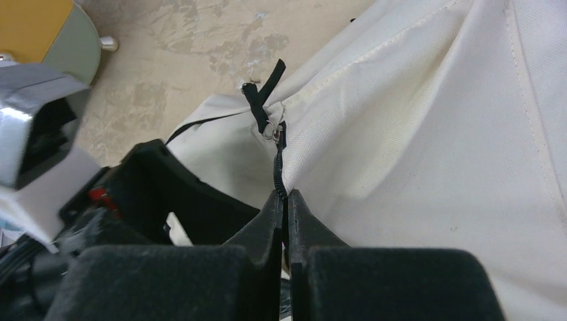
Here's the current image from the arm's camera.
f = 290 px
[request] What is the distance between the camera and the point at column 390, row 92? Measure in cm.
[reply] 23.4
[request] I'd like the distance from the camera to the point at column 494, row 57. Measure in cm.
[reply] 26.0
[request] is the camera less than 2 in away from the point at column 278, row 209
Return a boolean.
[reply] false
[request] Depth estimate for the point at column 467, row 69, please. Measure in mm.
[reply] 259
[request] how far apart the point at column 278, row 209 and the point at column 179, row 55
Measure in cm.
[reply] 42.7
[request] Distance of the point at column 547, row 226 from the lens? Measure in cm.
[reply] 24.9
